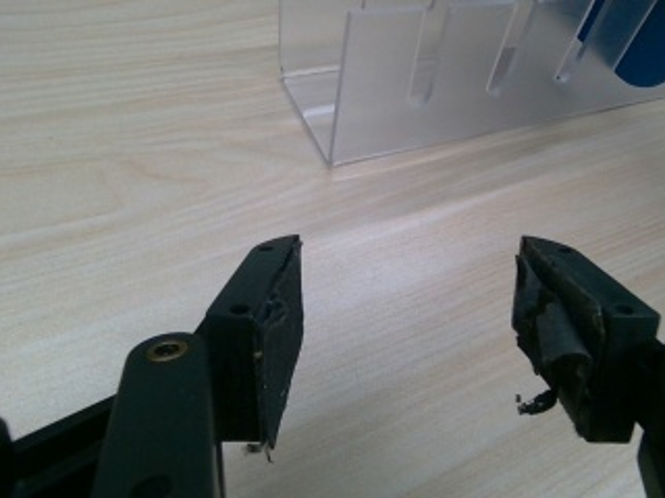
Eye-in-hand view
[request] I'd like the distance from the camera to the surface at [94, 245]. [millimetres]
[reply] 161 millimetres
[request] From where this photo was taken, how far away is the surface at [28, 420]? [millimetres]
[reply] 128 millimetres
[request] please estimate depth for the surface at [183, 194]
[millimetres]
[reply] 178 millimetres
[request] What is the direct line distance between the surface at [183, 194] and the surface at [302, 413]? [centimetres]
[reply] 9.6 centimetres
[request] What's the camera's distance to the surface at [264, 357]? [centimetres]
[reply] 7.3 centimetres
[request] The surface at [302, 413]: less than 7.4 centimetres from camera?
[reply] no
